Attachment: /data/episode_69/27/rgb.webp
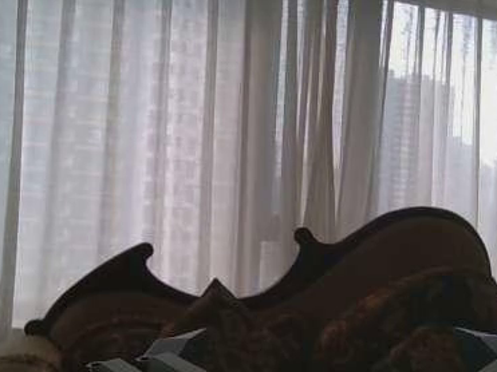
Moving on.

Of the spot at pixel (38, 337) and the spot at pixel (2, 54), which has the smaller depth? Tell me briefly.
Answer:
Going with the spot at pixel (38, 337).
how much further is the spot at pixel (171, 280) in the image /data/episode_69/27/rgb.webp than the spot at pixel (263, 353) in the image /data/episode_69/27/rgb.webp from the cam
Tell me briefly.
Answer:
The gap is 91 cm.
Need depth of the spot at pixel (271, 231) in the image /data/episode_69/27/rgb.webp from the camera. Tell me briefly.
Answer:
Around 248 cm.
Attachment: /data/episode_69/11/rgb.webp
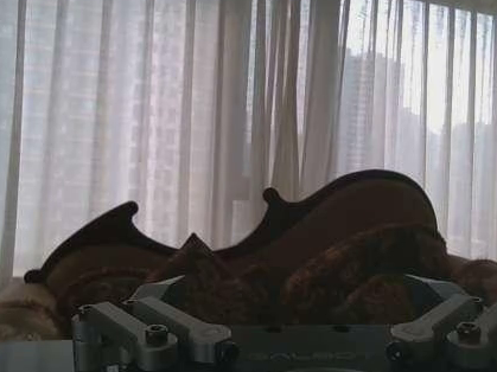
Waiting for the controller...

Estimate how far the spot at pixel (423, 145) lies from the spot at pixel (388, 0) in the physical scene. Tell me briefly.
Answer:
89 cm or so.
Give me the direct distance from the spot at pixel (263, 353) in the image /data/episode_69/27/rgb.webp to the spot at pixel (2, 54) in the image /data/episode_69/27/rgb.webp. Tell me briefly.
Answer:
I get 167 cm.
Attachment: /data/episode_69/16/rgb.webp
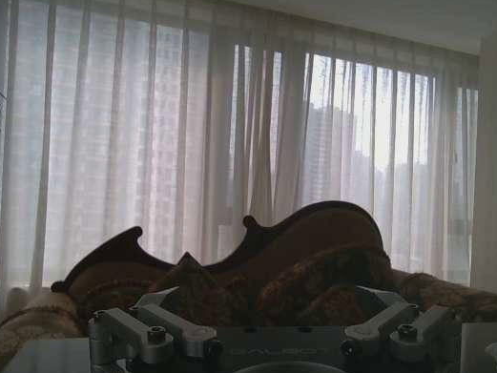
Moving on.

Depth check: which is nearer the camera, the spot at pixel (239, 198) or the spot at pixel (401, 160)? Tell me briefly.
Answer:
The spot at pixel (239, 198), by the look of it.
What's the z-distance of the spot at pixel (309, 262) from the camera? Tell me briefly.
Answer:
Depth: 175 cm.
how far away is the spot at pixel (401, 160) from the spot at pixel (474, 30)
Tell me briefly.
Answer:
About 96 cm, straight-line.
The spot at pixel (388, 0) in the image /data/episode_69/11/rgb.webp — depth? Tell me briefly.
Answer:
It's roughly 270 cm from the lens.
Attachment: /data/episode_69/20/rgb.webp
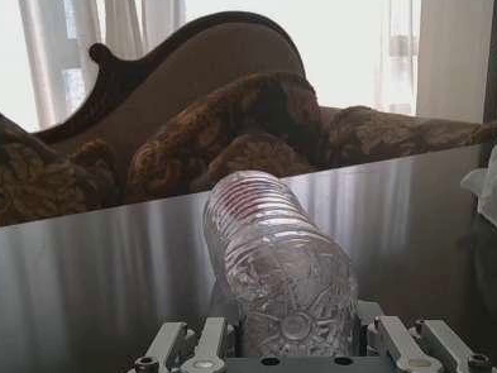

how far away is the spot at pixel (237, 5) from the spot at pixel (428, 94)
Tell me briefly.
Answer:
Best guess: 104 cm.
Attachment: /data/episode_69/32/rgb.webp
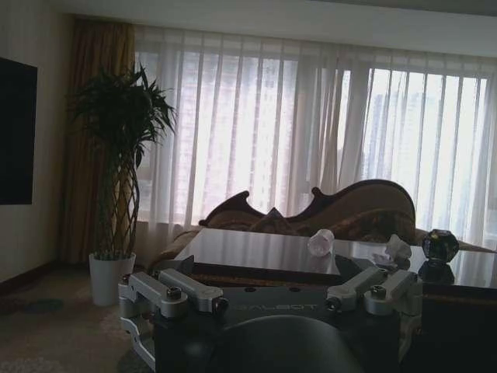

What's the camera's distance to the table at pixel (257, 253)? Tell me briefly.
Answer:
Around 85 cm.
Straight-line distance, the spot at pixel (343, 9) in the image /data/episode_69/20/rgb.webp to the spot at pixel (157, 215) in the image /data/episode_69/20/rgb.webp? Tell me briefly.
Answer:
Approximately 261 cm.
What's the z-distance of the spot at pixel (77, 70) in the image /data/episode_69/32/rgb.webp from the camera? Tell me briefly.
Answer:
About 274 cm from the camera.
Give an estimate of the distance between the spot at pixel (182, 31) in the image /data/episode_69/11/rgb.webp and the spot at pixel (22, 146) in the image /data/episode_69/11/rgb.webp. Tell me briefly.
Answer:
Close to 95 cm.
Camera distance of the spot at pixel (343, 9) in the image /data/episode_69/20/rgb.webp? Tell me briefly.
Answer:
That's 276 cm.
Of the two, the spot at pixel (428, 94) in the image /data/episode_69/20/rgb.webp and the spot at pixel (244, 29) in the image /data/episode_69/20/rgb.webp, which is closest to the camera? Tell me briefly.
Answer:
The nearer one is the spot at pixel (244, 29) in the image /data/episode_69/20/rgb.webp.
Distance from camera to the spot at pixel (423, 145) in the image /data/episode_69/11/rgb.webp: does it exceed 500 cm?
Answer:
no
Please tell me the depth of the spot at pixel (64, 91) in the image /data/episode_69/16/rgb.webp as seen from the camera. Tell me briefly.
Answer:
I'd estimate 222 cm.
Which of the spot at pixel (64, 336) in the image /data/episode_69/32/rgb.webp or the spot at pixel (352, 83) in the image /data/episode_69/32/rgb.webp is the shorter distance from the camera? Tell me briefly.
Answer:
The spot at pixel (64, 336) in the image /data/episode_69/32/rgb.webp is closer.
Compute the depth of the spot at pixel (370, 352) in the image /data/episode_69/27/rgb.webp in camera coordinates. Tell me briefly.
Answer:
I'd estimate 157 cm.
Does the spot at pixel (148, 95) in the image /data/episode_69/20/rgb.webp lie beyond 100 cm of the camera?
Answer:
yes
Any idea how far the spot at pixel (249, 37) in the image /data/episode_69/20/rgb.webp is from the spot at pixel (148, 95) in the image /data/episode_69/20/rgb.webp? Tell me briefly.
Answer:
42 cm or so.
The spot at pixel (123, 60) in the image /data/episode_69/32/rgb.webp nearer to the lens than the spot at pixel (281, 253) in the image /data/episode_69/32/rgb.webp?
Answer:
no
